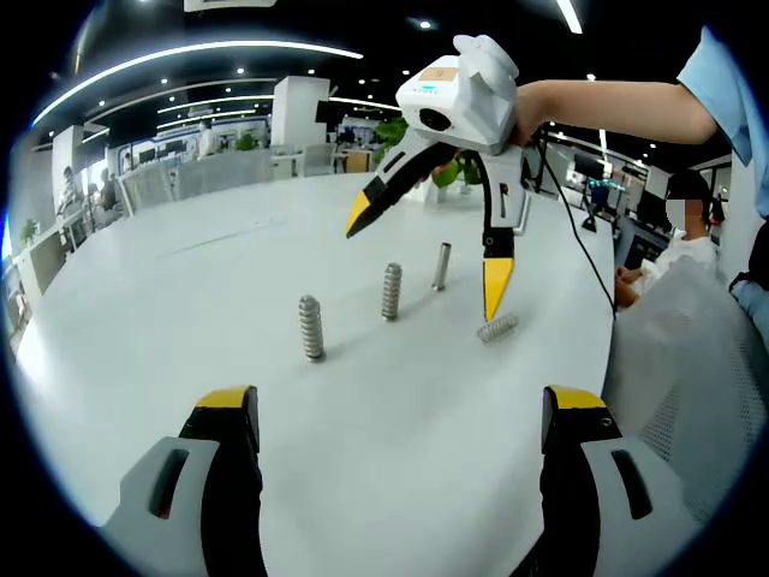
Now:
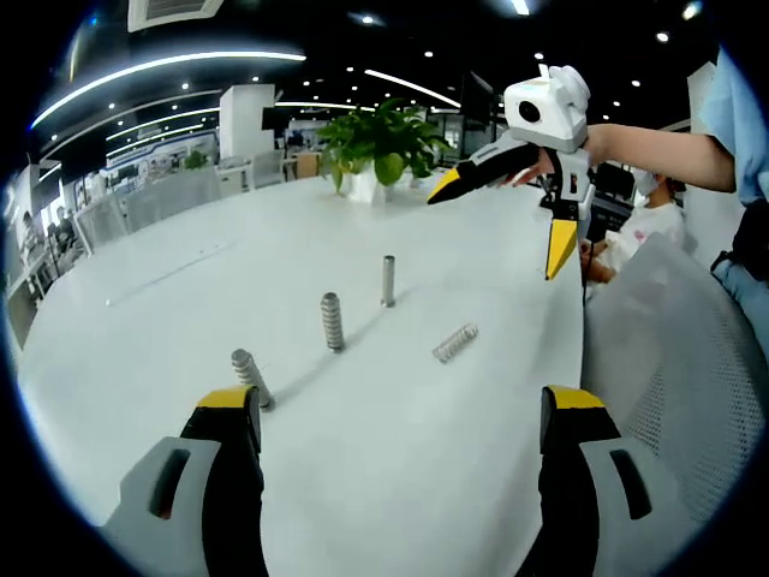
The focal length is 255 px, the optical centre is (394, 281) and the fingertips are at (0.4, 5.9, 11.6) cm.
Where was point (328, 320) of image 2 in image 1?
[389, 288]
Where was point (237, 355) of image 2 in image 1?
[306, 298]
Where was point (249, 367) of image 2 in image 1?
[314, 312]
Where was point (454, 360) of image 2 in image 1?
[495, 342]
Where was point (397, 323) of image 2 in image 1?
[445, 306]
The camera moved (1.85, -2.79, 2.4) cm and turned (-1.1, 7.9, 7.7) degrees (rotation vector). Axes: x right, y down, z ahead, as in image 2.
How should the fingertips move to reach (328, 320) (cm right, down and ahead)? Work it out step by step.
In image 1: (389, 288)
Lens distortion: small
With the camera's turn undone = (389, 288) rotated by (1.1, -7.9, -7.7) degrees = (354, 286)
Disparity in y = 286 - 320 = -34 px
Pixels from centre = 286 - 281 = 5 px
Depth = (focal length * move down - pixels from centre * move ahead) / disparity = (255 * (-2.79) - 5 * 2.4) / (-34) = (-711.45 - 12) / (-34) = -723.45 / (-34) = 21.3 cm
Right of the camera ~ -5.7 cm
Down from the camera ~ 3.3 cm
From the fingertips = (right, down, depth) - fingertips = (-5.7, 3.3, 21.3) - (0.4, 5.9, 11.6) = (-6.1, -2.6, 9.7) cm
Would the fingertips close on that exact spot? no
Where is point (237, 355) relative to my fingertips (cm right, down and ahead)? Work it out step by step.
In image 1: (306, 298)
Lens distortion: too large to triangulate
Estimated depth ~ 13.6 cm
Right of the camera ~ -10.1 cm
Down from the camera ~ 4.7 cm
From the fingertips = (right, down, depth) - fingertips = (-10.1, 4.7, 13.6) - (0.4, 5.9, 11.6) = (-10.5, -1.2, 2.0) cm
Would the fingertips close on that exact spot? no
